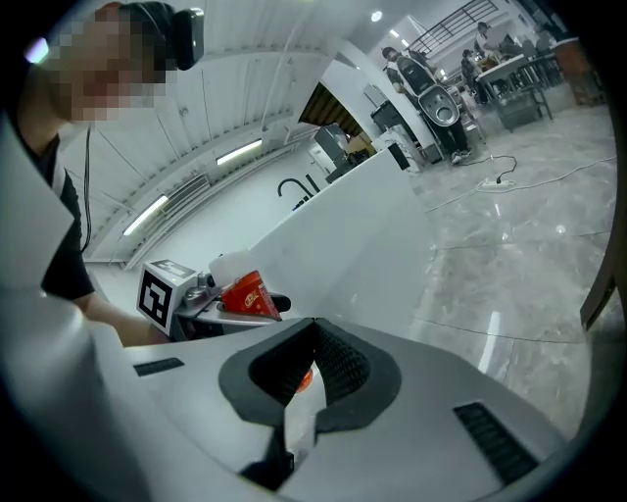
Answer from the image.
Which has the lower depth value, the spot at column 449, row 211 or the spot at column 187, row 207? the spot at column 449, row 211
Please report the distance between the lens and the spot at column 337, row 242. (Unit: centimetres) approx. 38.7 cm
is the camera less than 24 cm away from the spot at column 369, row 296 no
